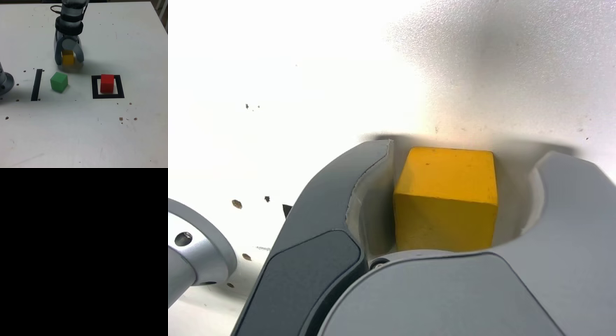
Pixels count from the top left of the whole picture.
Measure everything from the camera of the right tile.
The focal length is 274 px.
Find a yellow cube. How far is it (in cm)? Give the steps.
Pixel: (448, 200)
Edges: (394, 198), (497, 199)
Size in pixels = √((497 − 394)² + (199 − 198)²) = 103 px
Physical size ≈ 4.0 cm
Depth = focal length × physical size ÷ size in pixels = 274 × 4.0 ÷ 103 = 10.6 cm
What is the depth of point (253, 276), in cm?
26.2
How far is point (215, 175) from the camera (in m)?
0.194
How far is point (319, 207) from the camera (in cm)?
8.3
